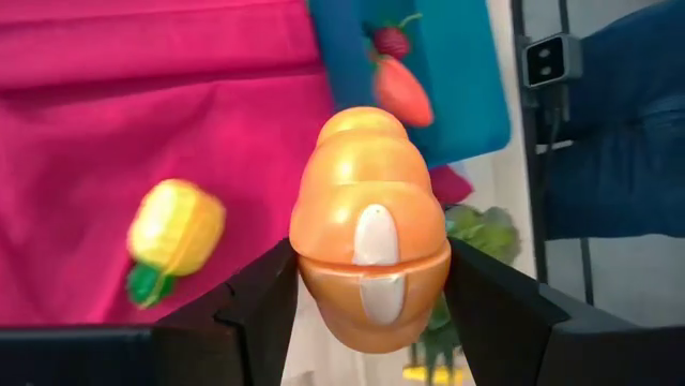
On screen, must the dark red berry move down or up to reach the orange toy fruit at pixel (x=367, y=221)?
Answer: down
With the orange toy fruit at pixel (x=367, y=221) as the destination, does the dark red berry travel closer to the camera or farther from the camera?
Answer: closer
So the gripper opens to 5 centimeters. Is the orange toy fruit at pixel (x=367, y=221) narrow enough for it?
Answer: Yes
